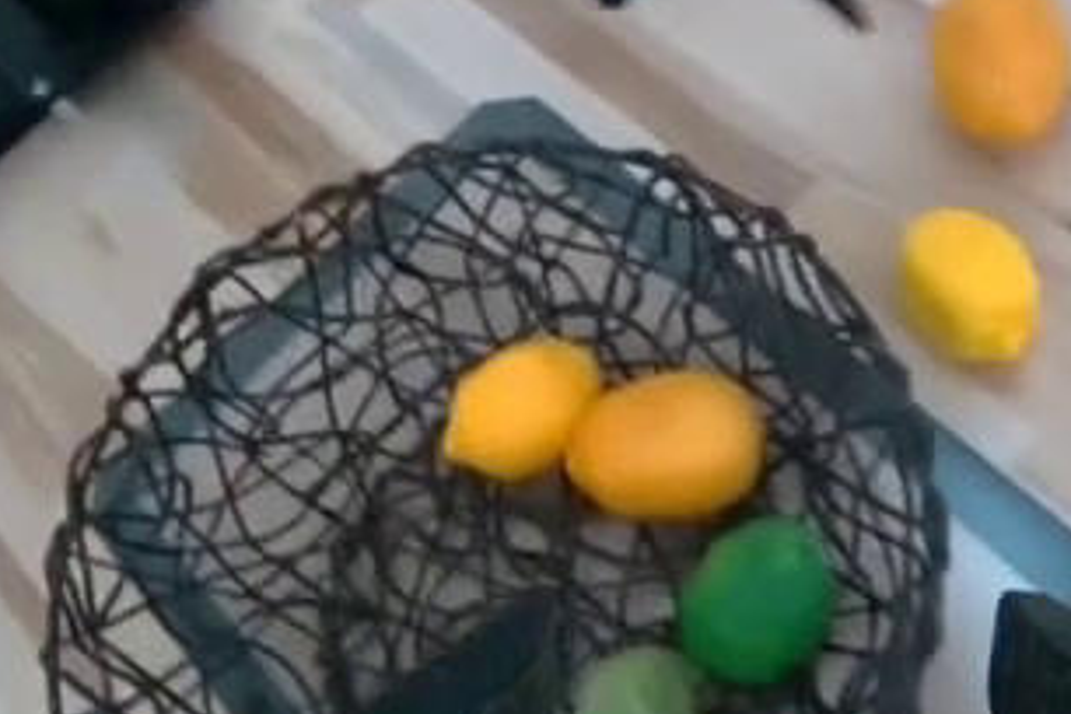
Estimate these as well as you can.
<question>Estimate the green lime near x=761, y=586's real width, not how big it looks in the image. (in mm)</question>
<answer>That'd be about 55mm.</answer>
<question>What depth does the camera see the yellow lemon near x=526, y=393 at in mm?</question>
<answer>450mm from the camera.</answer>
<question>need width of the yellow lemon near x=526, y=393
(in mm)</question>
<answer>The yellow lemon near x=526, y=393: about 48mm.</answer>
